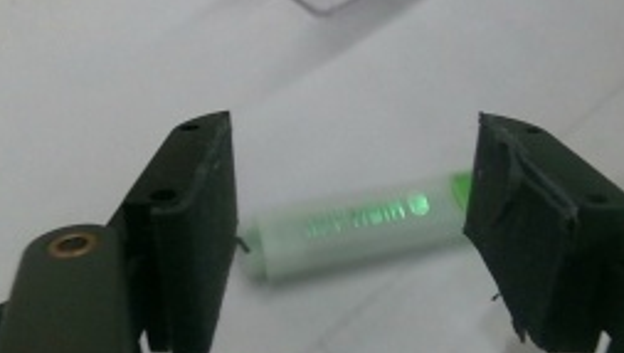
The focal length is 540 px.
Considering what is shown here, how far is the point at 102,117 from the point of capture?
22.9 cm

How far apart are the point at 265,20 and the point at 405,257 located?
0.14 m

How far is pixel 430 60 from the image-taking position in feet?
0.84

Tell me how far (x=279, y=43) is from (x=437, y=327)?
153 mm

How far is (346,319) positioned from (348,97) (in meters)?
0.10

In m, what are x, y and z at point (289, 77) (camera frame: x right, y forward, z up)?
(-0.010, 0.247, 0.045)

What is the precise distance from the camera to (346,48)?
0.26m

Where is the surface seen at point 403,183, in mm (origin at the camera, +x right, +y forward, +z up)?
(36, 212, -3)

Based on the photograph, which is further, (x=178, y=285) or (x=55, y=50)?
(x=55, y=50)

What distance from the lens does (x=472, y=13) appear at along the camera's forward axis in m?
0.28

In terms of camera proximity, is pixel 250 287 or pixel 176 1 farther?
pixel 176 1

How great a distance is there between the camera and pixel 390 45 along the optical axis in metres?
0.26

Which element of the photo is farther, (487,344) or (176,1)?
(176,1)

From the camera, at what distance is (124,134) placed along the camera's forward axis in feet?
0.73

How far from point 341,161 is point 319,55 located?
0.211 feet

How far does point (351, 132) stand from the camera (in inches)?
8.97

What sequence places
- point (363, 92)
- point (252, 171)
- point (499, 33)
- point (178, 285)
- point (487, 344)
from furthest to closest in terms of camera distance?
point (499, 33)
point (363, 92)
point (252, 171)
point (487, 344)
point (178, 285)

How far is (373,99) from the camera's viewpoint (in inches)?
9.43

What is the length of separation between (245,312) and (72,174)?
9.1 cm

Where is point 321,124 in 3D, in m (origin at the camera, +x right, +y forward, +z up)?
(0.004, 0.230, 0.022)

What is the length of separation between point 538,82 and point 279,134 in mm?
123

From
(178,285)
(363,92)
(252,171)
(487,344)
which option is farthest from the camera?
(363,92)

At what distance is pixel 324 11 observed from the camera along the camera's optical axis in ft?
0.90
